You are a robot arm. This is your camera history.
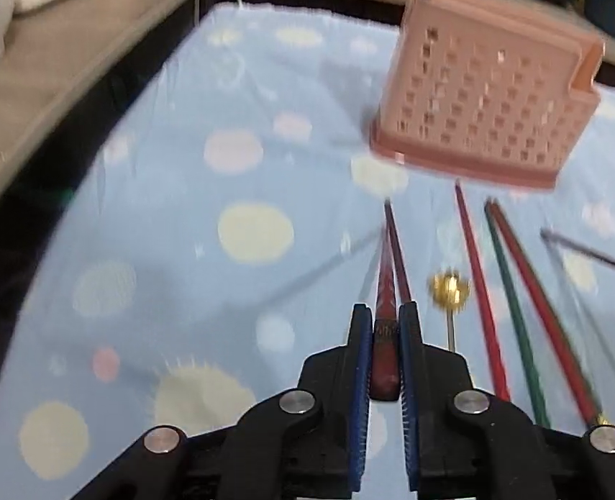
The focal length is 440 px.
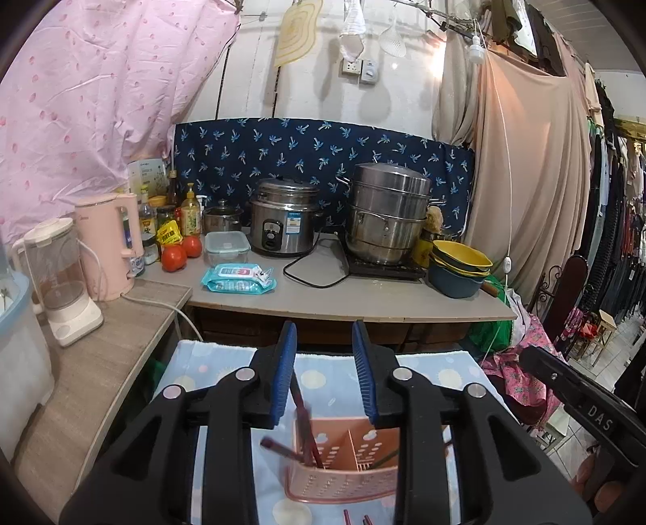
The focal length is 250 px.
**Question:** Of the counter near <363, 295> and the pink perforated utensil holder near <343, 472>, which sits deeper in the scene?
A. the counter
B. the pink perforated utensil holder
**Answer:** A

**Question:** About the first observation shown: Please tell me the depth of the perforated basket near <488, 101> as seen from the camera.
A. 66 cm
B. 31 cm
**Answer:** B

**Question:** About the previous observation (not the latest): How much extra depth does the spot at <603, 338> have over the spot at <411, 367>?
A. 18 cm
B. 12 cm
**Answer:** A

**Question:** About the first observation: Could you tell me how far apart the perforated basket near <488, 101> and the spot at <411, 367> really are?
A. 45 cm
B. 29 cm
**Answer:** B

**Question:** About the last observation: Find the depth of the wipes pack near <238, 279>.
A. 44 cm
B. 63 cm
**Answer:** B

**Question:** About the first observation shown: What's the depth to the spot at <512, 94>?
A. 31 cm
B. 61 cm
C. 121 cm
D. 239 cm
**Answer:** A

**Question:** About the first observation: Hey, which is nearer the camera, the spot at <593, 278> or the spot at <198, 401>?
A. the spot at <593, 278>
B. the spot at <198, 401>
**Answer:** B

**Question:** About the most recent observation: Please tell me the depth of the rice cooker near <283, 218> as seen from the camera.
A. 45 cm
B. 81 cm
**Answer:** B

